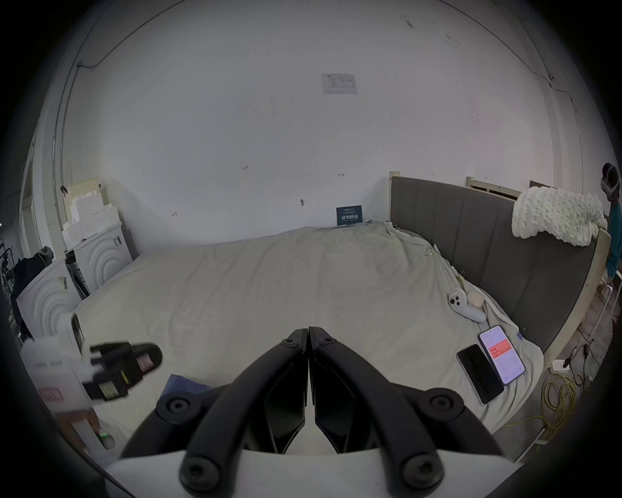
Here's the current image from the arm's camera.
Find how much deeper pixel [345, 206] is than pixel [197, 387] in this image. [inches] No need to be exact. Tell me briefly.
Pixel [345, 206] is farther by 37 in.
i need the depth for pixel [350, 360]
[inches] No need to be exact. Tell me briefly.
Approximately 3 in.
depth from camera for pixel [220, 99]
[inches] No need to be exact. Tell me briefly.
About 33 in from the camera.
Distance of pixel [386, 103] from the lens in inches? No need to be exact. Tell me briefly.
36 in.
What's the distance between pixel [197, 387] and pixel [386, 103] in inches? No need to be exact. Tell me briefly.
I get 64 in.
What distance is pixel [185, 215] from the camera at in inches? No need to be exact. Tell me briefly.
Depth: 45 in.
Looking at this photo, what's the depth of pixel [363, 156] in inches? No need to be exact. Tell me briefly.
Estimated at 43 in.
